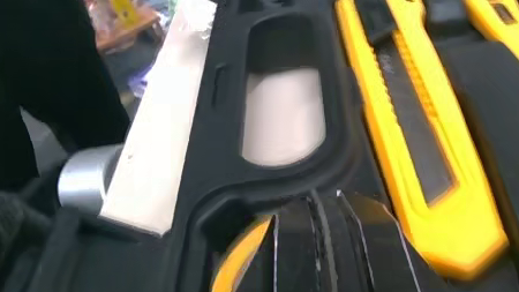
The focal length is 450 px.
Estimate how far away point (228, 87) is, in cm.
16.2
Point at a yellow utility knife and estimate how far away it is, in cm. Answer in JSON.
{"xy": [434, 176], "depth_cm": 12.4}
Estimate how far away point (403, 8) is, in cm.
18.2
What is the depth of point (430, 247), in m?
0.110
